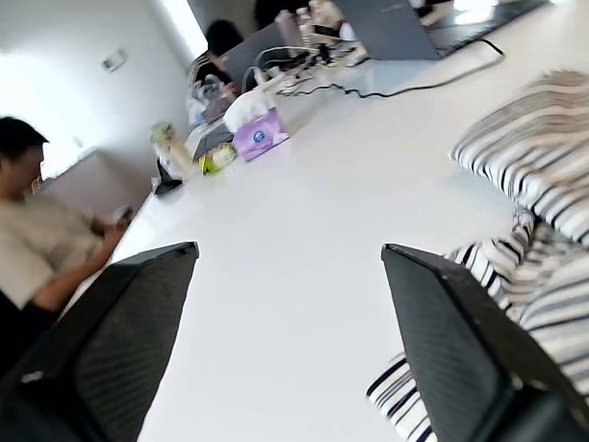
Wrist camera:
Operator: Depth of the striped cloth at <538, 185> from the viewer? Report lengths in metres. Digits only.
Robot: 0.201
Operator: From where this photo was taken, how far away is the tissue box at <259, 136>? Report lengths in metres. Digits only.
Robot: 0.691
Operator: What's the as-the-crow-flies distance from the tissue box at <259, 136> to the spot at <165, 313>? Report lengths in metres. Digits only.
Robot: 0.654
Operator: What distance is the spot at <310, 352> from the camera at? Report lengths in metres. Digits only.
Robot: 0.236
